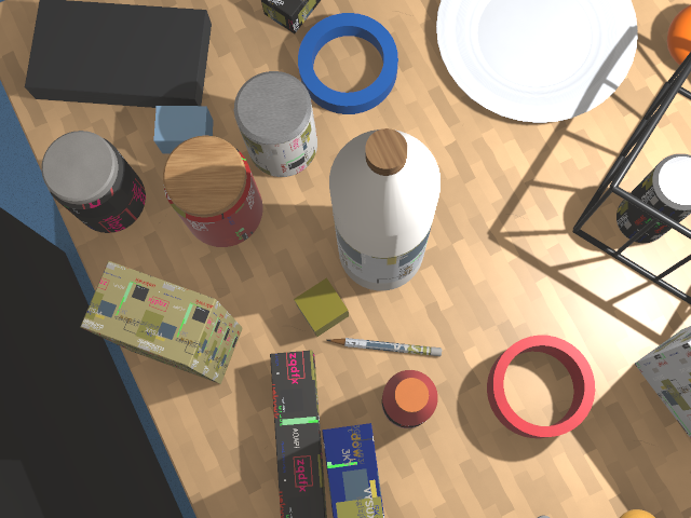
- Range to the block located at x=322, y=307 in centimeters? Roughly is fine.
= 91
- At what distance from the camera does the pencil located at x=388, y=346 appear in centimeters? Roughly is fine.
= 93
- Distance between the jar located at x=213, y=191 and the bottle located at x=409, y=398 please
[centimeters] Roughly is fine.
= 26
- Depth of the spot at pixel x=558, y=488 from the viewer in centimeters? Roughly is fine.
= 90
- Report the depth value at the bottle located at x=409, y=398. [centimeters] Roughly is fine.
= 82
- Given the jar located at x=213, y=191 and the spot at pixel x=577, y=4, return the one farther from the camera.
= spot at pixel x=577, y=4
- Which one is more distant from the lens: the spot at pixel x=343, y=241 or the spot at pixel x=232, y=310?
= spot at pixel x=232, y=310
